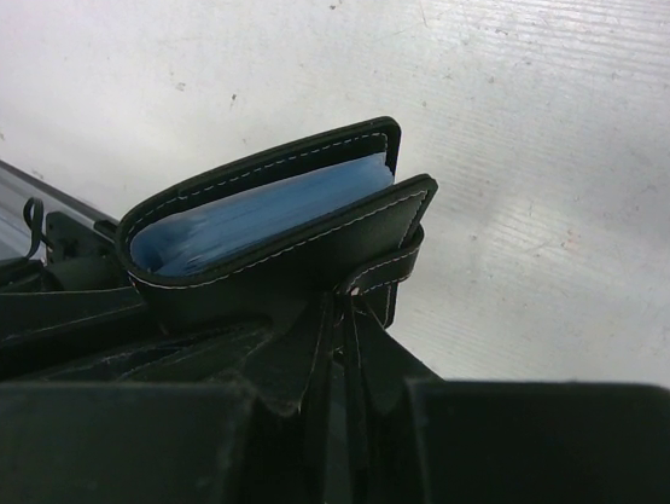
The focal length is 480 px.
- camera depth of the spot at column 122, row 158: 42.0 cm
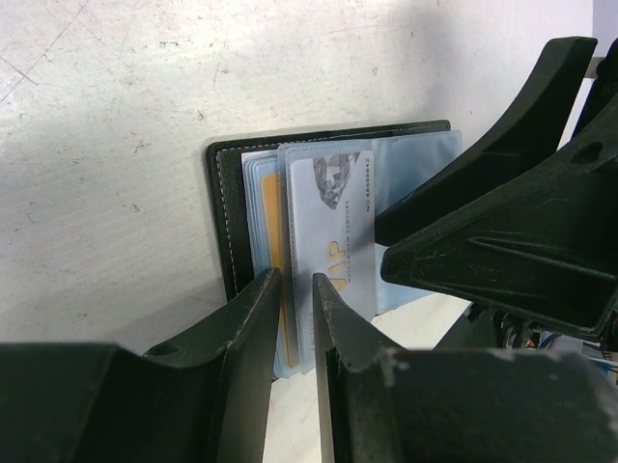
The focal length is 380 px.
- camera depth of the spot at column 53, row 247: 10.7 cm
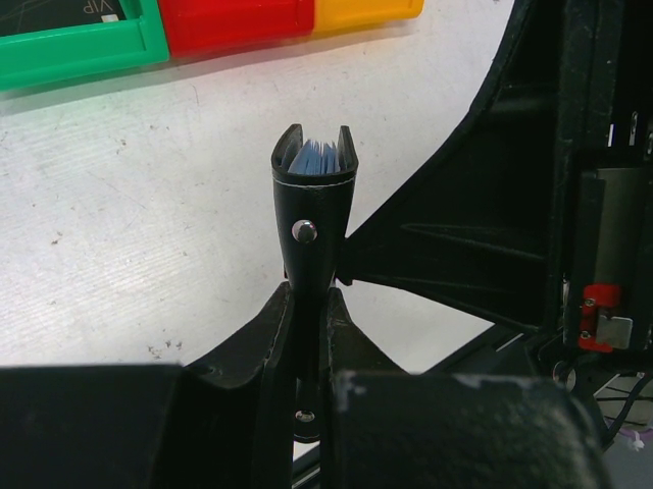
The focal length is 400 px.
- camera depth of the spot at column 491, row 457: 3.0 cm
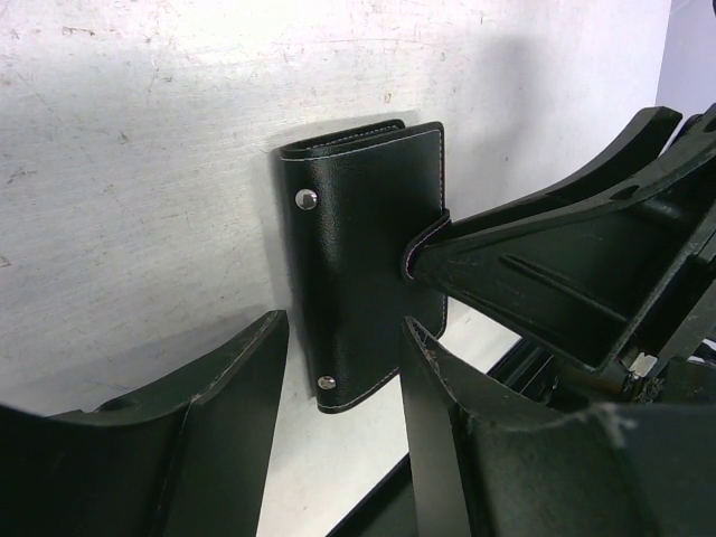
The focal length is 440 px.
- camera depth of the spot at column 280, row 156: 14.4 cm
